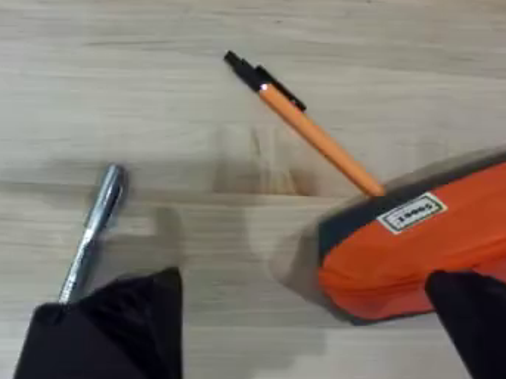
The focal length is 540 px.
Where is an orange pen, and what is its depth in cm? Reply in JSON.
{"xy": [258, 80], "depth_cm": 35.9}
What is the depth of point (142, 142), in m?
0.356
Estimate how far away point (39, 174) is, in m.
0.349
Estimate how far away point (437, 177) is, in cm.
37.9
